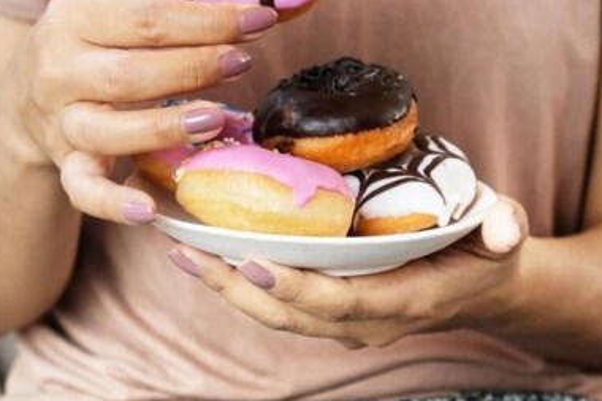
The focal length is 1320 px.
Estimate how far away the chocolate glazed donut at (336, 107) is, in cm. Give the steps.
Opposite edges: (253, 117), (419, 117)
True size ≈ 9.5 cm
Size in the image = 419 - 253 = 166 px
Depth = focal length × true size / size in the image = 1320 × 9.5 / 166 = 75.5 cm
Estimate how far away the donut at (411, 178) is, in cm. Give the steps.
Opposite edges: (346, 181), (478, 181)
True size ≈ 7.4 cm
Size in the image = 478 - 346 = 132 px
Depth = focal length × true size / size in the image = 1320 × 7.4 / 132 = 74.0 cm
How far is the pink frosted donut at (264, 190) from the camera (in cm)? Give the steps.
Opposite edges: (174, 180), (354, 200)
True size ≈ 9.7 cm
Size in the image = √((354 - 174)² + (200 - 180)²) = 181 px
Depth = focal length × true size / size in the image = 1320 × 9.7 / 181 = 70.7 cm
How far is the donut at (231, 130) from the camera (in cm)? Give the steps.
Opposite edges: (142, 174), (244, 111)
True size ≈ 7.2 cm
Size in the image = √((244 - 142)² + (174 - 111)²) = 120 px
Depth = focal length × true size / size in the image = 1320 × 7.2 / 120 = 79.2 cm
